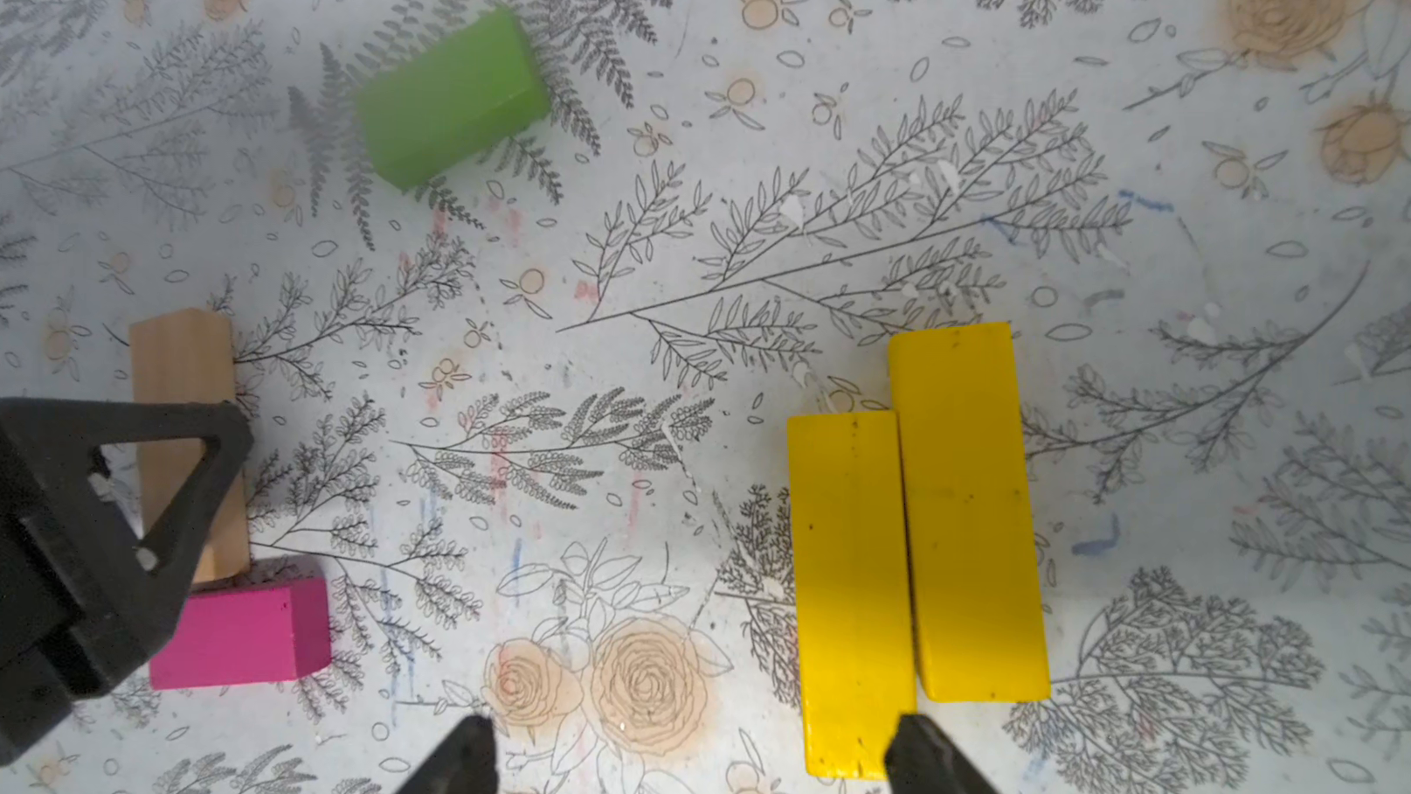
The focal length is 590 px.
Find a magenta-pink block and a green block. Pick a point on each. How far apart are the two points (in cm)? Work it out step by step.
Magenta-pink block: pixel (244, 638), depth ≈ 19.4 cm
Green block: pixel (453, 100), depth ≈ 19.2 cm
Difference in the image plane ≈ 17.9 cm
Depth difference = 19.4 - 19.2 = 0.2 cm
Distance = √(difference in the image plane² + depth difference²) = √(17.9² + 0.2²) = 17.9 cm
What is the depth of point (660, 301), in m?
0.189
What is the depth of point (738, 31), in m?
0.189
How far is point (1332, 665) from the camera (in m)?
0.148
